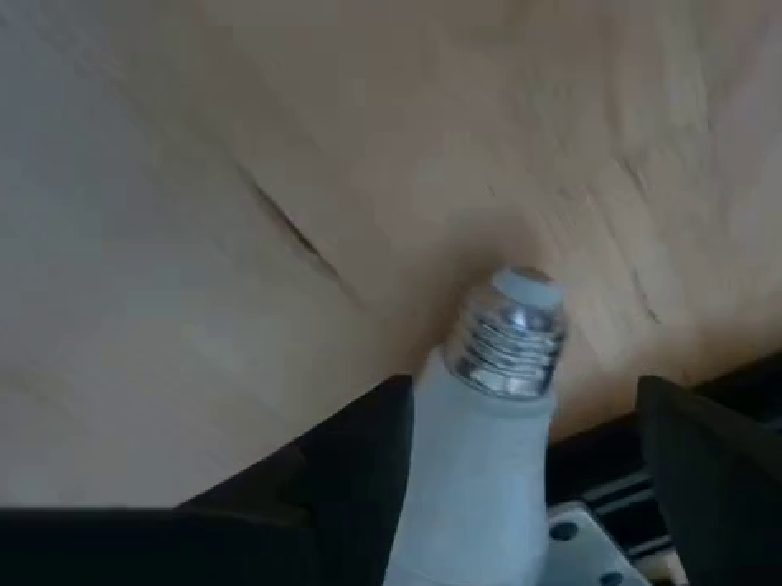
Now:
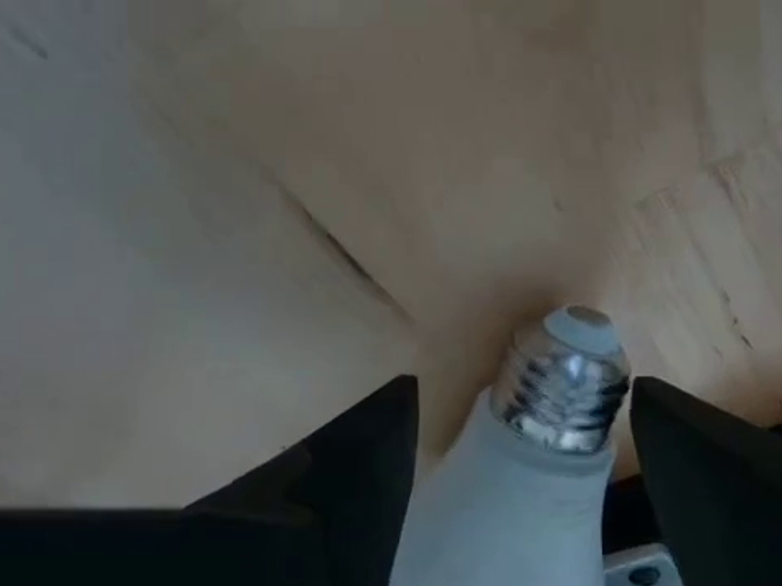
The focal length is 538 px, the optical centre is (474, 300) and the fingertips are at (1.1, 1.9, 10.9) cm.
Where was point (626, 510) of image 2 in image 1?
[556, 465]
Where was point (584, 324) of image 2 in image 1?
[529, 281]
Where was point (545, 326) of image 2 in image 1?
[492, 284]
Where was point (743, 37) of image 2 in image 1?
[649, 46]
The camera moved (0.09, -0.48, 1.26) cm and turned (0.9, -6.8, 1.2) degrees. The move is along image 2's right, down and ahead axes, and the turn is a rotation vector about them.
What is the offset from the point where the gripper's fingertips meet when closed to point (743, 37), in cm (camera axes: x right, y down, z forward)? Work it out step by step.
Same point in image 1: (649, 46)
Lens distortion: small
With the camera's turn undone = (649, 46) rotated by (-0.9, 6.8, -1.2) degrees = (716, 40)
Disparity in x = 716 - 743 = -27 px
Pixels from centre = 716 - 474 = 242 px
Depth = (focal length * move right - pixels from centre * move ahead) / disparity = (538 * 0.09 - 242 * 1.26) / (-27) = (48.42 - 304.92) / (-27) = -256.5 / (-27) = 9.5 cm
Right of the camera = (x - centre x) * depth / focal length = (743 - 474) * 9.5 / 538 = 4.8 cm
Down from the camera = (y - centre y) * depth / focal length = (37 - 300) * 9.5 / 538 = -4.6 cm
Offset = (right, down, depth) - fingertips = (4.8, -4.6, 9.5) - (1.1, 1.9, 10.9) = (3.7, -6.5, -1.4) cm
Would the fingertips close on that exact spot? no
